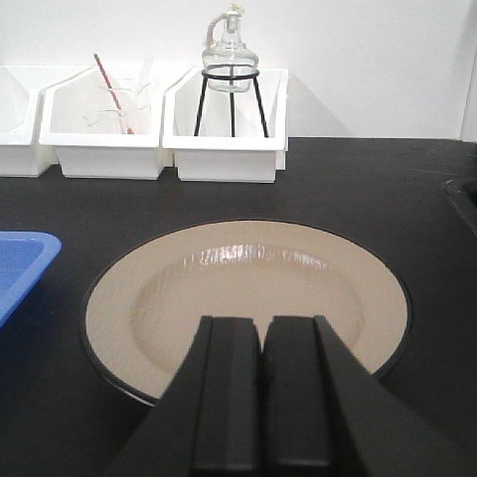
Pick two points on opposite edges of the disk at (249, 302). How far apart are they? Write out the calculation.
Actual size ≈ 21.6 cm
Opposite edges: (84, 322), (399, 285)
Apparent size = √((399 - 84)² + (322 - 285)²) = 317 px
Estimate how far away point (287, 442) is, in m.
0.078
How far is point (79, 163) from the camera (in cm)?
65.0
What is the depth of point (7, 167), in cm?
65.7
